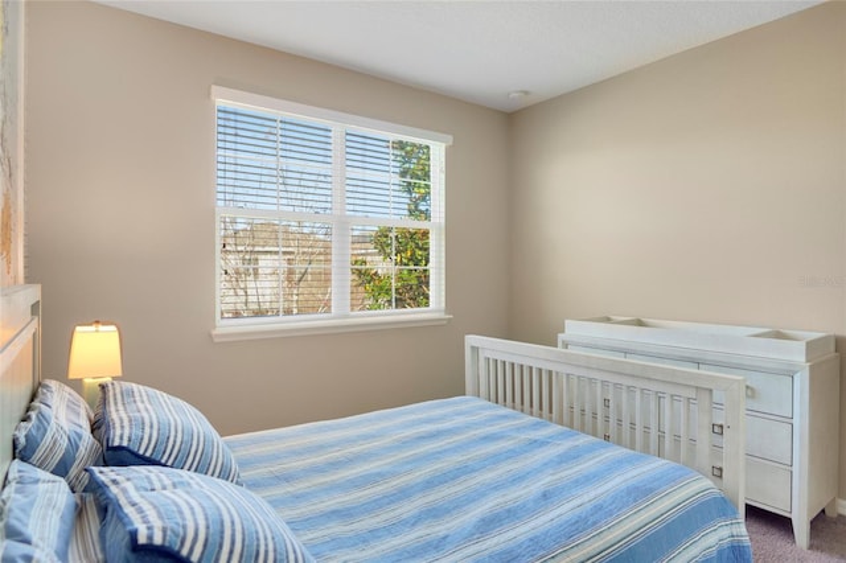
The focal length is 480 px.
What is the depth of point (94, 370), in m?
1.982
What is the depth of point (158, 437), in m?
1.258
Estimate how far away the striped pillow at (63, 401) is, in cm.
144.3
